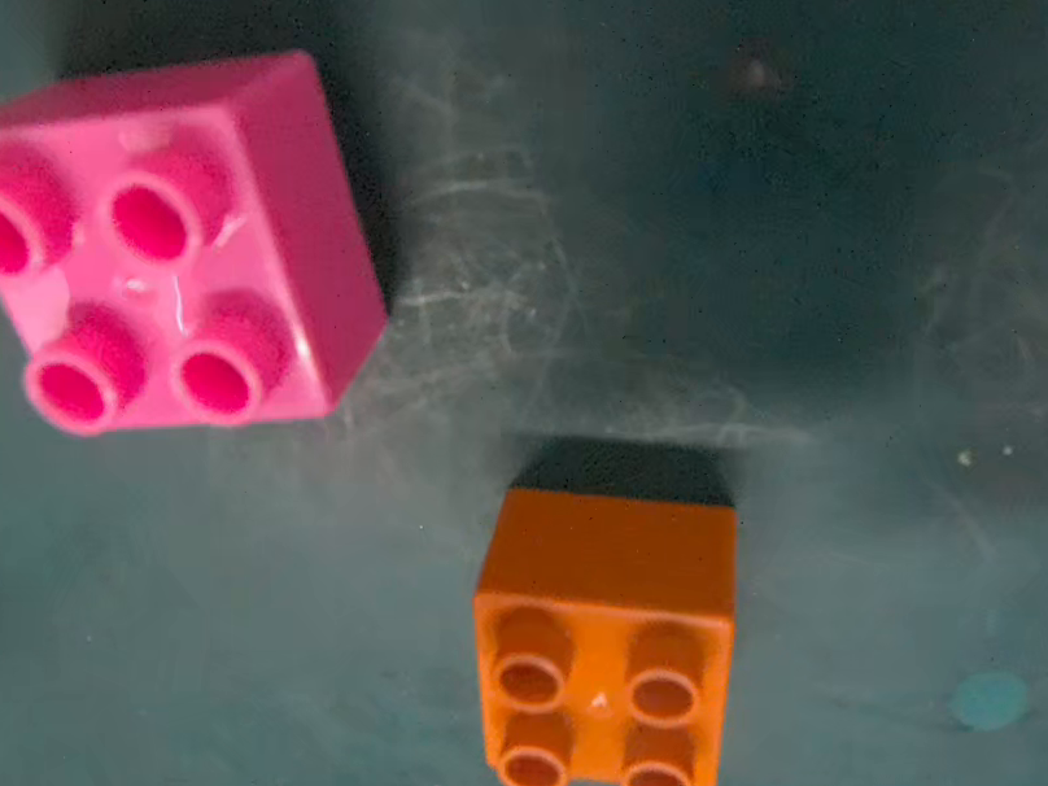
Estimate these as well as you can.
the pink brick at (147, 199) camera range: 0.084 m
the orange brick at (605, 603) camera range: 0.105 m
straight-line distance the orange brick at (605, 603) to the pink brick at (147, 199): 0.064 m
the orange brick at (605, 603) grasp width: 0.031 m
